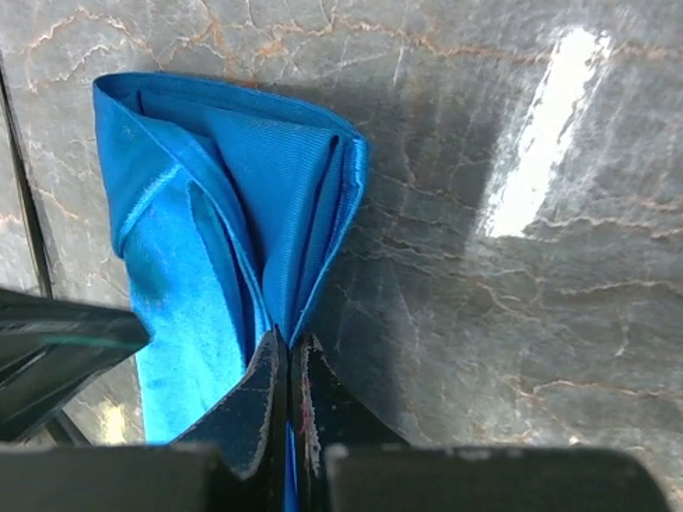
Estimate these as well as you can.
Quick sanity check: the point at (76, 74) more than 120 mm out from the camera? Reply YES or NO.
YES.
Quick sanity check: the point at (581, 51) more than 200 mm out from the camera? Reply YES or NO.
NO.
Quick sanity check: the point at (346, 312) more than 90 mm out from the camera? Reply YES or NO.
YES.
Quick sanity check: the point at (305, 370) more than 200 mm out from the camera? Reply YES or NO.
NO.
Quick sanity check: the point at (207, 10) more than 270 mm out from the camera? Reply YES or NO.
NO.
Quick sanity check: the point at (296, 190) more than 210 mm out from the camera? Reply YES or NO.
NO.
